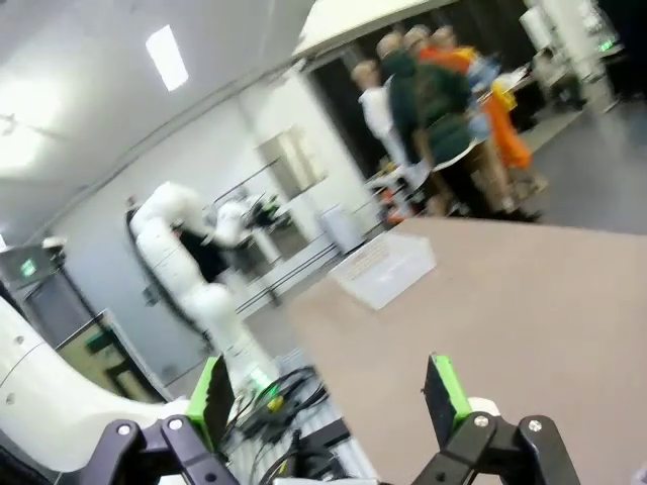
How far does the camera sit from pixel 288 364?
1.191m

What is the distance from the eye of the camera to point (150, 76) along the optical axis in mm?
2415

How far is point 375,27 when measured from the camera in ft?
14.517

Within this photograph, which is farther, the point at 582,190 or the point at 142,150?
the point at 142,150

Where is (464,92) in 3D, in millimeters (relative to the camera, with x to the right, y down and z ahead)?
(919, -1076, 2129)

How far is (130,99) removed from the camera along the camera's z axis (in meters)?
2.528

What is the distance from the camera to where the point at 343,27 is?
4.084m

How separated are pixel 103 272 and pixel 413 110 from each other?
3717mm

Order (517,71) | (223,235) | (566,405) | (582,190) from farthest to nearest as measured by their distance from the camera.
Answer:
(517,71) → (582,190) → (223,235) → (566,405)

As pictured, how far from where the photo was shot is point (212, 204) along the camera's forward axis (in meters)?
4.126

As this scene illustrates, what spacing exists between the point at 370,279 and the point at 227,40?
2.690 m

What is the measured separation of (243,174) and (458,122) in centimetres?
277.9

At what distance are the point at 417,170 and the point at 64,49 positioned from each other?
245.0 centimetres

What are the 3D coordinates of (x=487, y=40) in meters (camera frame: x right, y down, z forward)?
(2.661, -3.513, 4.849)

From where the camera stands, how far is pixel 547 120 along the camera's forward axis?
15.213 feet

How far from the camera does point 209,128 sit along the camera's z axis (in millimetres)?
4030

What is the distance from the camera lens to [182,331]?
4.045 metres

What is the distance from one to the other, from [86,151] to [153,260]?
2614 millimetres

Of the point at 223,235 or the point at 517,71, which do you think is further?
the point at 517,71

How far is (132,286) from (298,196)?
227.4 centimetres

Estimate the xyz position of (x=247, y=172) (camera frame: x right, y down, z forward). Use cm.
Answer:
(-92.7, -99.4, 422.3)

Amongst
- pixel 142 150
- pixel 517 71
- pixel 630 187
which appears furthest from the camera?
pixel 517 71

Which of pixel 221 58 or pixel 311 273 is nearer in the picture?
pixel 221 58
